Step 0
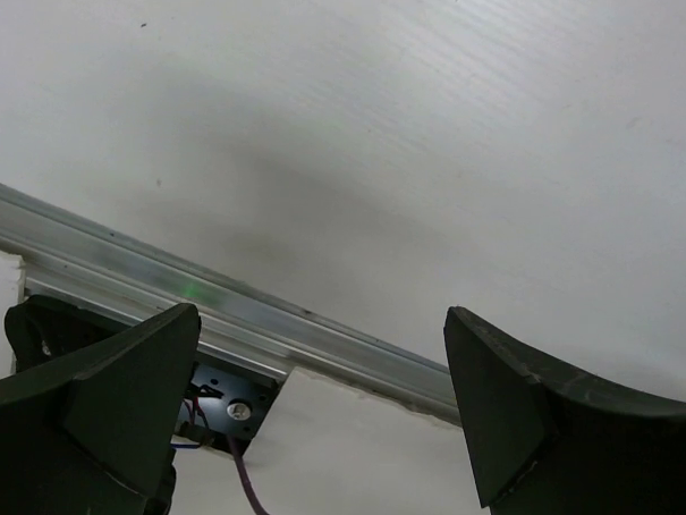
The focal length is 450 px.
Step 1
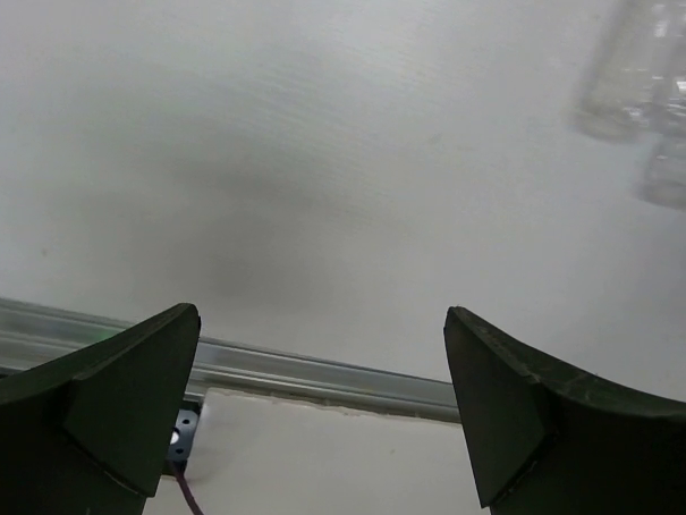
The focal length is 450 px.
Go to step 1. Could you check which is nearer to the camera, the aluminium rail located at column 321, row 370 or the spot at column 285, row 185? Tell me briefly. Closer: the spot at column 285, row 185
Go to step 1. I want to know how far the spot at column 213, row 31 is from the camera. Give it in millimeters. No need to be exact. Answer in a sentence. It's 256mm away.
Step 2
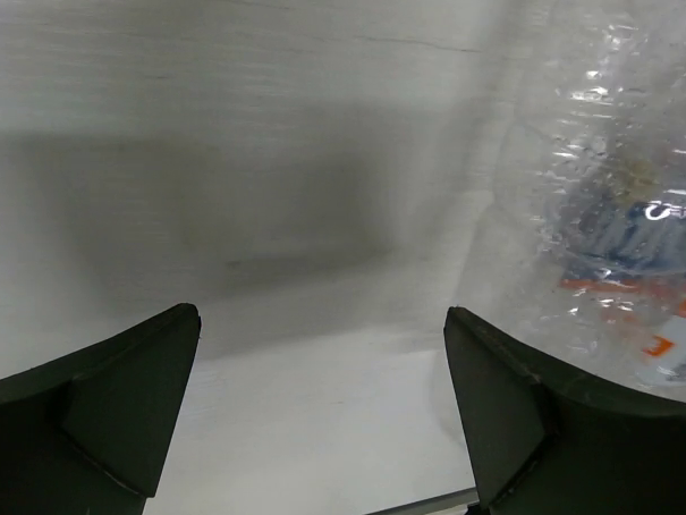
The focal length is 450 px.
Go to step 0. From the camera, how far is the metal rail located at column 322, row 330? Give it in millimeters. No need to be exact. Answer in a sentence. The camera is 329mm from the metal rail located at column 322, row 330.
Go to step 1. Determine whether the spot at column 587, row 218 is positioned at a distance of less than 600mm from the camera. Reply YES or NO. YES
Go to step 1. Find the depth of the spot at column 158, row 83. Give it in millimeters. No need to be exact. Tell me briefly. Roughly 265mm from the viewpoint.
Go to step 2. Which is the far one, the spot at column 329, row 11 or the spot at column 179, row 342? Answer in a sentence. That's the spot at column 179, row 342.
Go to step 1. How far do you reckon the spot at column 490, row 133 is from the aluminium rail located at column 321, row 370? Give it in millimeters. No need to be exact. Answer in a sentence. That's roughly 235mm.
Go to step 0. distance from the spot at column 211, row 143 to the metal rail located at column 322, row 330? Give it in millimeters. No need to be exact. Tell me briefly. roughly 152mm
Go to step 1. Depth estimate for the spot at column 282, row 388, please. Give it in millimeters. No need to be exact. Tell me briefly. 395mm.
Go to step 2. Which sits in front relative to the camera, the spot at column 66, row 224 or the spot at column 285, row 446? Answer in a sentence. I'd say the spot at column 66, row 224.
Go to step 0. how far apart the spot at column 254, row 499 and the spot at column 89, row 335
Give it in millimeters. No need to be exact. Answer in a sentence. It's about 187mm.
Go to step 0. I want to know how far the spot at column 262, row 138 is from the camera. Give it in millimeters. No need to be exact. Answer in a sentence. It's roughly 263mm from the lens.
